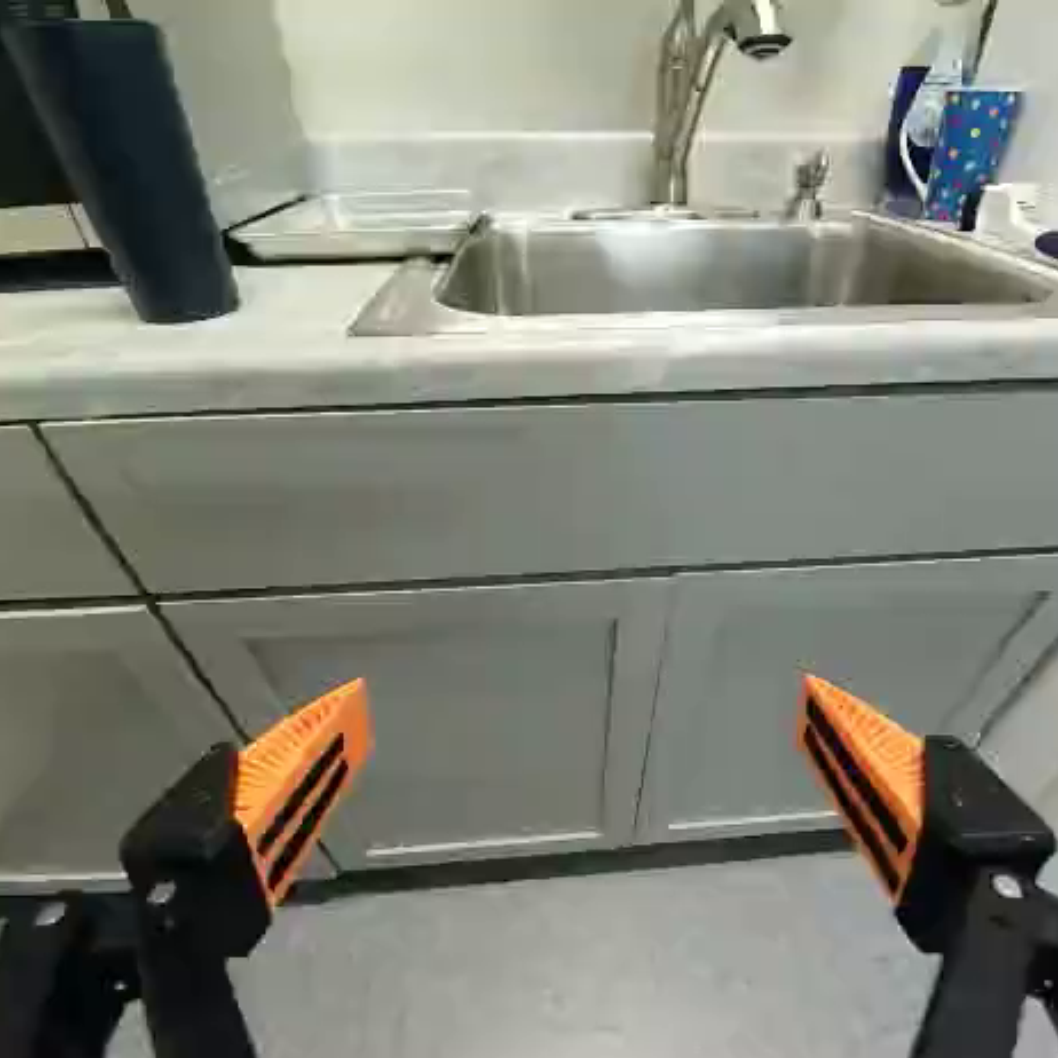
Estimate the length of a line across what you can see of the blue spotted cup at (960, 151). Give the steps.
Physical size: about 7.9 cm
Edge pixels: (937, 146), (1000, 160)
Size in the image = sqrt((1000 - 937)^2 + (160 - 146)^2) = 65 px
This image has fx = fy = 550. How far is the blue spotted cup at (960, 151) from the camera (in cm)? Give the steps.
Distance from the camera = focal length * physical size / size in the image = 550 * 7.9 / 65 = 66.8 cm
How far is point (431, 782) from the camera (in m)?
0.685
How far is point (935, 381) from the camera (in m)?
0.405
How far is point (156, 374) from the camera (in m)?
0.352
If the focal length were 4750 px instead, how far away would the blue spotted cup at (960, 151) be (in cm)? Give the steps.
Distance from the camera = focal length * physical size / size in the image = 4750 * 7.9 / 65 = 577.3 cm
